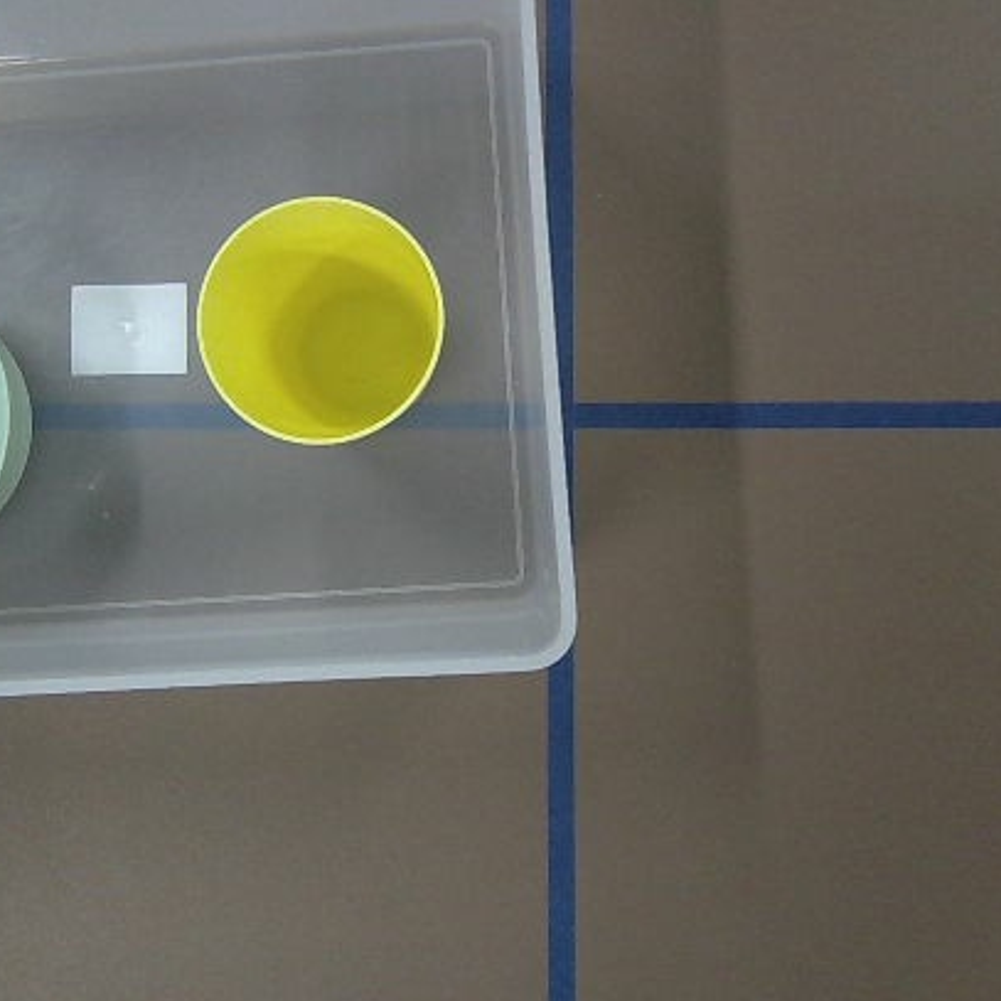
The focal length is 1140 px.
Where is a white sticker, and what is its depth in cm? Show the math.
Pixel: (126, 330)
Opposite edges: (129, 286), (129, 372)
Size in pixels = 372 - 286 = 86 px
Physical size ≈ 3.3 cm
Distance from the camera = focal length * physical size / size in pixels = 1140 * 3.3 / 86 = 43.7 cm
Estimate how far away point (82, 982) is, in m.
0.43
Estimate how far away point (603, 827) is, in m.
0.42
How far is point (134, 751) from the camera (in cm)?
43.0
